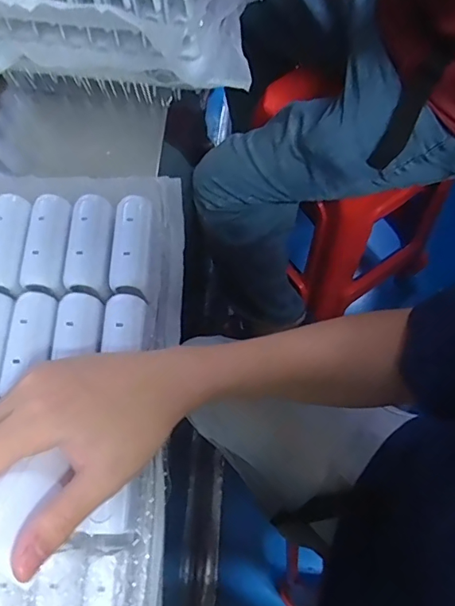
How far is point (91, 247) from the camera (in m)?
0.355
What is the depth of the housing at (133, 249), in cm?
37.1
